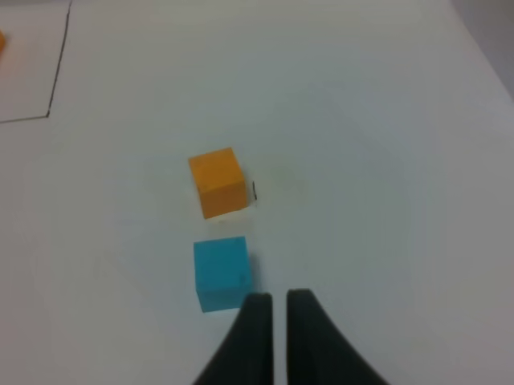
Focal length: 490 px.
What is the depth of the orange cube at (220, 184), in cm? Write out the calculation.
True size: about 5.4 cm
Opposite edges: (211, 151), (228, 211)
Apparent size = sqrt((228 - 211)^2 + (211 - 151)^2) = 62 px
Distance from the camera = focal length * true size / apparent size = 490 * 5.4 / 62 = 42.7 cm
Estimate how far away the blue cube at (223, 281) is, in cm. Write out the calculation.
True size: about 5.3 cm
Opposite edges: (217, 240), (227, 309)
Apparent size = sqrt((227 - 217)^2 + (309 - 240)^2) = 70 px
Distance from the camera = focal length * true size / apparent size = 490 * 5.3 / 70 = 37.1 cm
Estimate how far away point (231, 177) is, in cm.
40.2
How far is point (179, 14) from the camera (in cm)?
62.0
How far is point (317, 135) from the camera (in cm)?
48.4
